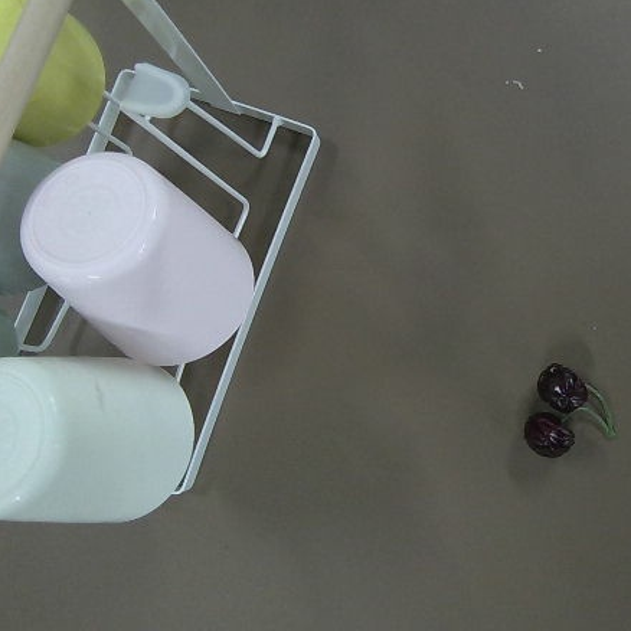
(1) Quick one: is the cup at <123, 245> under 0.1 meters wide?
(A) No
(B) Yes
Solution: B
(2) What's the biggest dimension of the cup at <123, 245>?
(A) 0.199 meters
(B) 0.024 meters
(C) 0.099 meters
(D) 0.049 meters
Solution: C
